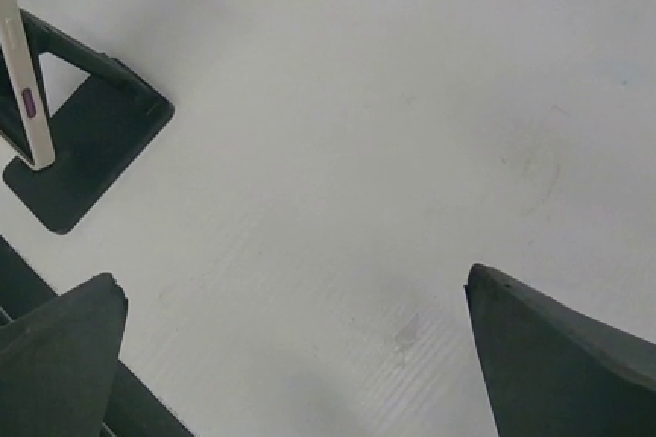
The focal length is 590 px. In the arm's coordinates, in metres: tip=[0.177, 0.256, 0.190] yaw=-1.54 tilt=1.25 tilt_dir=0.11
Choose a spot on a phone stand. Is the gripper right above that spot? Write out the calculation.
Phone stand: pixel (96, 135)
Where the gripper would land: (380, 361)
Offset right in the image ≈ -0.180 m
Offset up in the image ≈ 0.151 m
Image right, in the arm's axes = (cos(yaw), sin(yaw)) = (cos(-1.54), sin(-1.54)) = (0.031, -1.000)
Image up, in the arm's axes = (-sin(yaw), cos(yaw)) = (1.000, 0.031)
Move = offset right × image right + offset up × image up = -0.180 × (0.031, -1.000) + 0.151 × (1.000, 0.031) = (0.145, 0.185) m
Goal = tip + move = (0.177, 0.256) + (0.145, 0.185) = (0.322, 0.441) m
Distance to move = √(0.145² + 0.185²) = 0.235 m
Lined up (within 0.02 m)? 0.235 ≥ 0.02, so no
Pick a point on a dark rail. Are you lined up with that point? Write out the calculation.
Dark rail: pixel (151, 411)
Where the gripper would land: (380, 361)
Offset right in the image ≈ -0.133 m
Offset up in the image ≈ -0.024 m
Image right, in the arm's axes = (cos(yaw), sin(yaw)) = (cos(-1.54), sin(-1.54)) = (0.031, -1.000)
Image up, in the arm's axes = (-sin(yaw), cos(yaw)) = (1.000, 0.031)
Move = offset right × image right + offset up × image up = -0.133 × (0.031, -1.000) + (-0.024) × (1.000, 0.031) = (-0.028, 0.132) m
Goal = tip + move = (0.177, 0.256) + (-0.028, 0.132) = (0.149, 0.388) m
Distance to move = √((-0.028)² + 0.132²) = 0.135 m
Lined up (within 0.02 m)? 0.135 ≥ 0.02, so no
